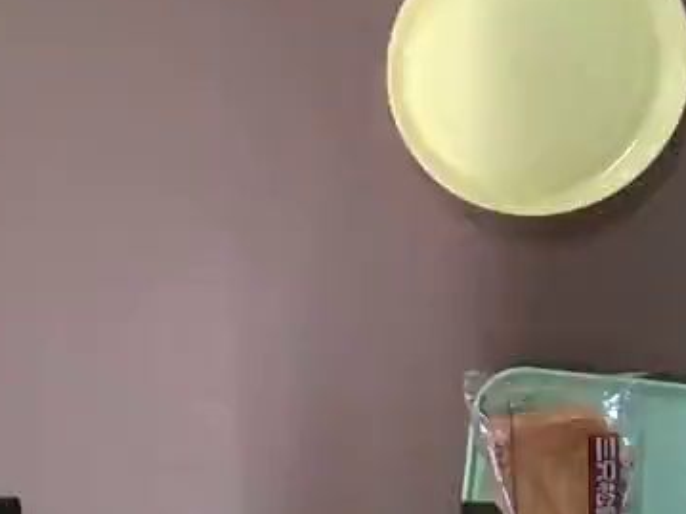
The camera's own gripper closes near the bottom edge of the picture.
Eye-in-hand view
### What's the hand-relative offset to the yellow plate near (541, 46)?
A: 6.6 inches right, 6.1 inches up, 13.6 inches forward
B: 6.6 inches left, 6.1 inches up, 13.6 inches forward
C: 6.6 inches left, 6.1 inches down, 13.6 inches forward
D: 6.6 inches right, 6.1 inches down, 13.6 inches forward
A: 6.6 inches right, 6.1 inches up, 13.6 inches forward

